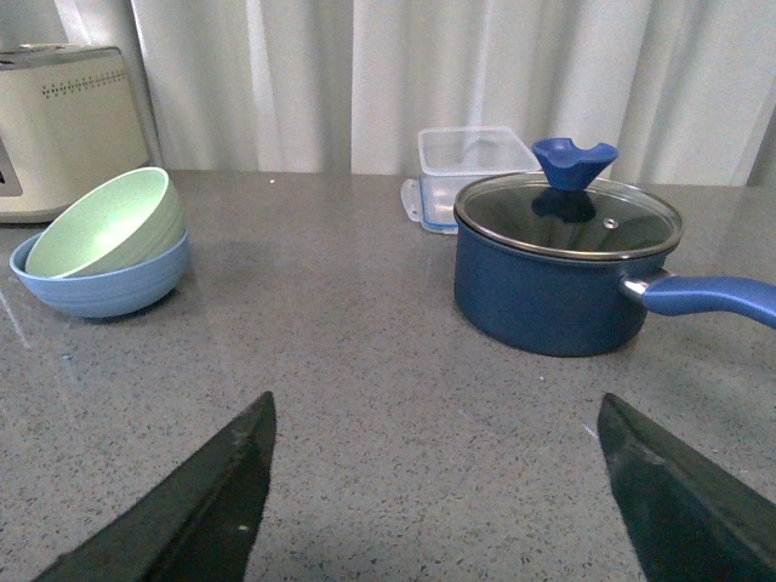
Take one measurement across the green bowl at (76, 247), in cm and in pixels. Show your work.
Real size ≈ 13.6 cm
Edge pixels: (27, 260), (179, 199)
Size in pixels = √((179 − 27)² + (260 − 199)²) = 164 px
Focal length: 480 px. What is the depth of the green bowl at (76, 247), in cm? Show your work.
Distance from the camera = focal length × real size / size in pixels = 480 × 13.6 / 164 = 39.8 cm
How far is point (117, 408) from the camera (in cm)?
31.5
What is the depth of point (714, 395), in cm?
32.2
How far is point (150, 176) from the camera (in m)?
0.427
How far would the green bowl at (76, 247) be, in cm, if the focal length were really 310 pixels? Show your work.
Distance from the camera = focal length × real size / size in pixels = 310 × 13.6 / 164 = 25.7 cm
